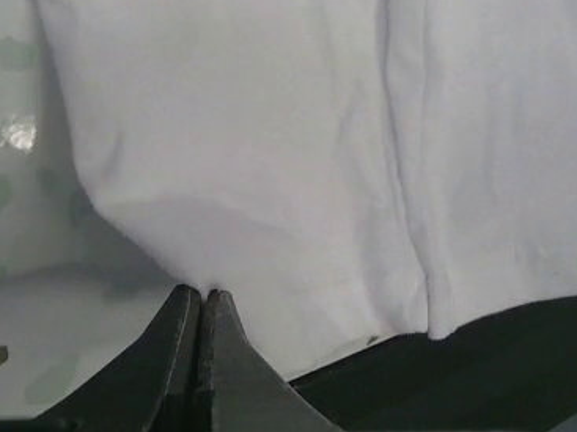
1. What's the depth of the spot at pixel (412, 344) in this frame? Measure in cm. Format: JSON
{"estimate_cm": 29.3}
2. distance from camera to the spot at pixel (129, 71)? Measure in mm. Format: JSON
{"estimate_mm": 171}
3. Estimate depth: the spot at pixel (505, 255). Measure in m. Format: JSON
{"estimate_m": 0.281}
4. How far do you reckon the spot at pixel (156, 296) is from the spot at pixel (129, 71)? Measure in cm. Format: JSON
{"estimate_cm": 7.5}
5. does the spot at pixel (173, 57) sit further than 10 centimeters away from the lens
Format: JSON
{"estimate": true}
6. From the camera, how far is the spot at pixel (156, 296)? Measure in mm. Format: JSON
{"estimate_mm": 203}
